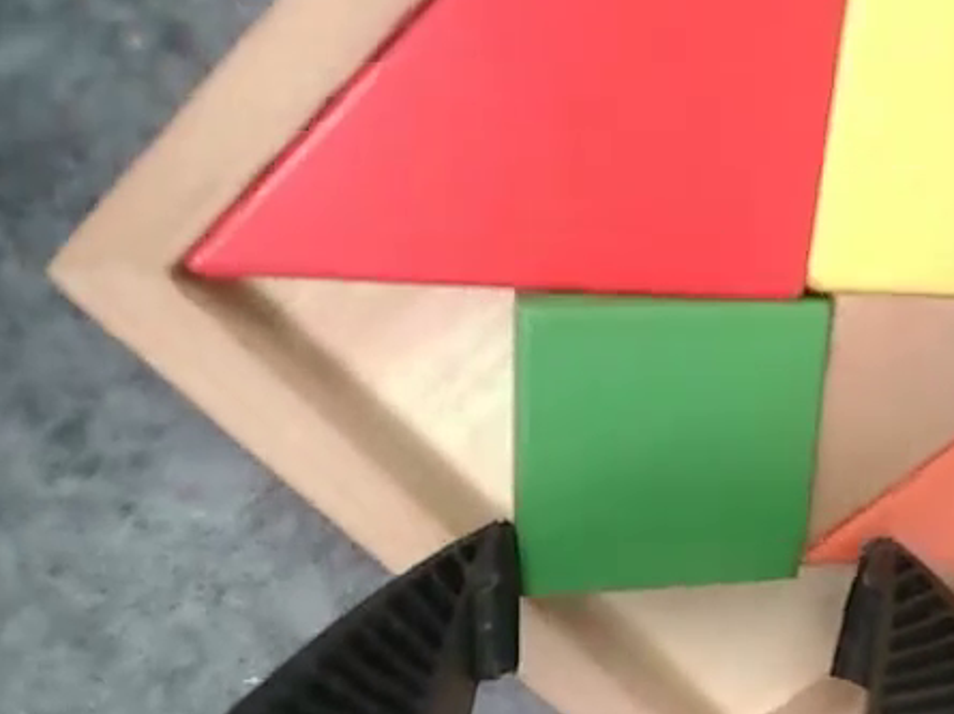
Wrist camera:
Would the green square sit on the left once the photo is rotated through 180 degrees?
yes
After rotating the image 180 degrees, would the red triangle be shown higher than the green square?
no
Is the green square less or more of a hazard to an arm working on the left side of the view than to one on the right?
less
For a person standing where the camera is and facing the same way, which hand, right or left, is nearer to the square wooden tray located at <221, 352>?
left
